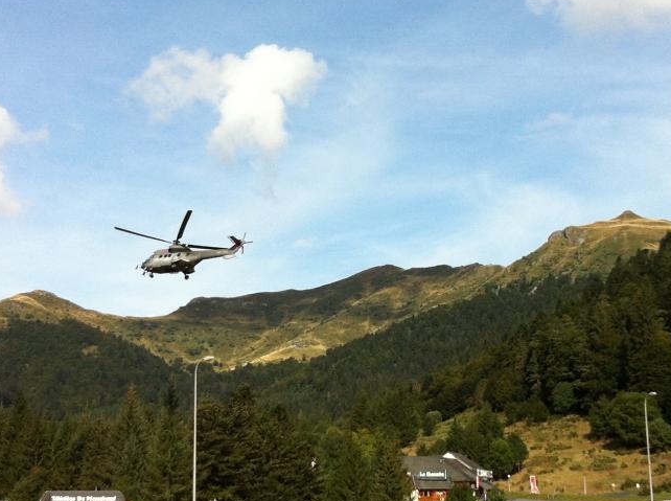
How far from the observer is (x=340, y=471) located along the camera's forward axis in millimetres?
72946

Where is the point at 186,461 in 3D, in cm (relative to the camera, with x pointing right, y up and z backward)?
(-1051, -1496, -6719)

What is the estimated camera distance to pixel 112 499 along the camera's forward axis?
75.1 meters

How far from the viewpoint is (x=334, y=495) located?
71515mm

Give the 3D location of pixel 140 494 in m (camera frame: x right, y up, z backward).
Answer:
(-15.67, -19.64, -76.44)

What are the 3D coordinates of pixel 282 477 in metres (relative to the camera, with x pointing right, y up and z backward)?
(-3.95, -17.06, -71.24)

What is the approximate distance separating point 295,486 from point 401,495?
815 cm

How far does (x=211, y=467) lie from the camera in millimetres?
65733

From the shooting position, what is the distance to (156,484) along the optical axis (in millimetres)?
68019

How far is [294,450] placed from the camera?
74.9 metres

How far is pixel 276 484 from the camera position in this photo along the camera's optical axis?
7035cm

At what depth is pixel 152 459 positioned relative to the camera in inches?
2791

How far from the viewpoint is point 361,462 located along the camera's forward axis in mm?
73080
